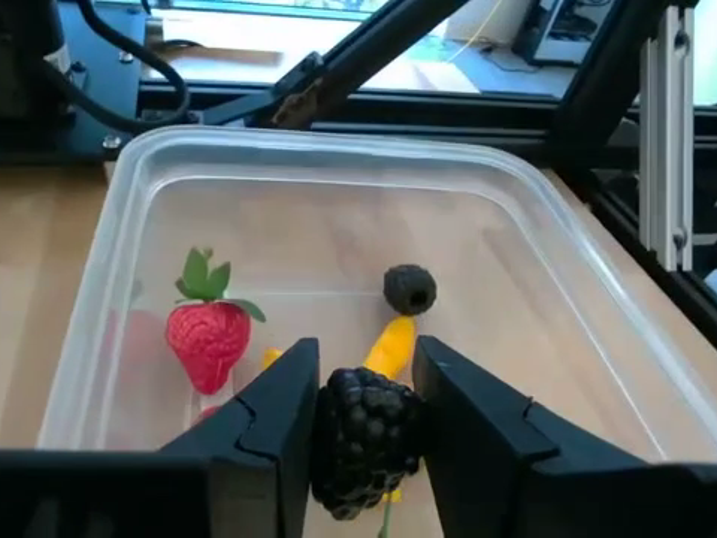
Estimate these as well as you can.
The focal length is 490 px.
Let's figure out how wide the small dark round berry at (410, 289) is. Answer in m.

0.024 m

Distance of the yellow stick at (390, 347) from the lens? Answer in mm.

Estimated at 197 mm.

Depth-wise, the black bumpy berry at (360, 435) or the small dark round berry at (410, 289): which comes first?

Looks like the black bumpy berry.

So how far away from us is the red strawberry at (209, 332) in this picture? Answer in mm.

I'd say 169 mm.

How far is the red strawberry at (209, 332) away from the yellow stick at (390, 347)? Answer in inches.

It comes to 2.9 in.

